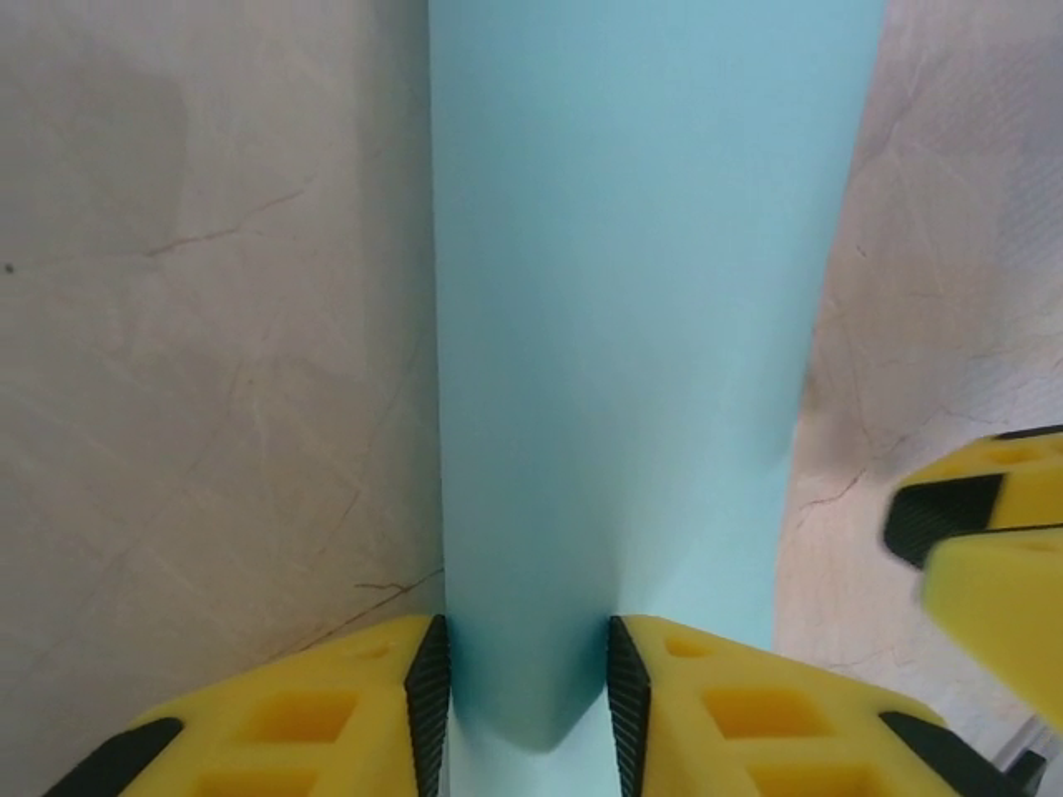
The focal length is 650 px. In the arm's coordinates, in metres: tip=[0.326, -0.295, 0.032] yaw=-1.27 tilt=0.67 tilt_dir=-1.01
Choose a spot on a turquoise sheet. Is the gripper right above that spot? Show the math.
Turquoise sheet: pixel (640, 156)
Going straight down, the gripper lands at: (527, 647)
Offset right in the image ≈ 0.024 m
Offset up in the image ≈ 0.067 m
Image right, in the arm's axes = (cos(yaw), sin(yaw)) = (cos(-1.27), sin(-1.27)) = (0.296, -0.955)
Image up, in the arm's axes = (-sin(yaw), cos(yaw)) = (0.955, 0.296)
Move = offset right × image right + offset up × image up = 0.024 × (0.296, -0.955) + 0.067 × (0.955, 0.296) = (0.071, -0.003) m
New position = tip + move = (0.326, -0.295) + (0.071, -0.003) = (0.397, -0.298) m
Length of the move = √(0.071² + (-0.003)²) = 0.071 m
Lined up (within 0.02 m)? 0.071 ≥ 0.02, so no
